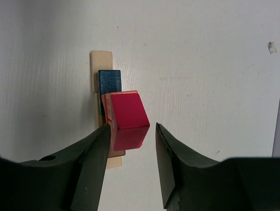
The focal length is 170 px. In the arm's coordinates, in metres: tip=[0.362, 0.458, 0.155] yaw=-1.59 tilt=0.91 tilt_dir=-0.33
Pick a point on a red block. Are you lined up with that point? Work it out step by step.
Red block: at (127, 117)
Where the gripper would land, going straight down: (130, 126)
Offset right in the image ≈ -0.002 m
Offset up in the image ≈ 0.008 m
Image right, in the arm's axes = (cos(yaw), sin(yaw)) = (cos(-1.59), sin(-1.59)) = (-0.019, -1.000)
Image up, in the arm's axes = (-sin(yaw), cos(yaw)) = (1.000, -0.019)
Move = offset right × image right + offset up × image up = -0.002 × (-0.019, -1.000) + 0.008 × (1.000, -0.019) = (0.008, 0.002) m
Goal = tip + move = (0.362, 0.458) + (0.008, 0.002) = (0.370, 0.460) m
Length of the move = √(0.008² + 0.002²) = 0.008 m
Lined up (within 0.02 m)? 0.008 < 0.02, so yes
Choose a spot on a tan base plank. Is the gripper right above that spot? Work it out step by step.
Tan base plank: at (101, 66)
Where the gripper would land, going straight down: (130, 126)
Offset right in the image ≈ -0.010 m
Offset up in the image ≈ 0.074 m
Image right, in the arm's axes = (cos(yaw), sin(yaw)) = (cos(-1.59), sin(-1.59)) = (-0.019, -1.000)
Image up, in the arm's axes = (-sin(yaw), cos(yaw)) = (1.000, -0.019)
Move = offset right × image right + offset up × image up = -0.010 × (-0.019, -1.000) + 0.074 × (1.000, -0.019) = (0.074, 0.009) m
Goal = tip + move = (0.362, 0.458) + (0.074, 0.009) = (0.436, 0.467) m
Length of the move = √(0.074² + 0.009²) = 0.075 m
Lined up (within 0.02 m)? 0.075 ≥ 0.02, so no
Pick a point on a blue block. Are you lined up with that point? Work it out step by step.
Blue block: at (109, 81)
Where the gripper would land, going straight down: (130, 126)
Offset right in the image ≈ -0.004 m
Offset up in the image ≈ 0.049 m
Image right, in the arm's axes = (cos(yaw), sin(yaw)) = (cos(-1.59), sin(-1.59)) = (-0.019, -1.000)
Image up, in the arm's axes = (-sin(yaw), cos(yaw)) = (1.000, -0.019)
Move = offset right × image right + offset up × image up = -0.004 × (-0.019, -1.000) + 0.049 × (1.000, -0.019) = (0.049, 0.003) m
Goal = tip + move = (0.362, 0.458) + (0.049, 0.003) = (0.411, 0.461) m
Length of the move = √(0.049² + 0.003²) = 0.049 m
Lined up (within 0.02 m)? 0.049 ≥ 0.02, so no
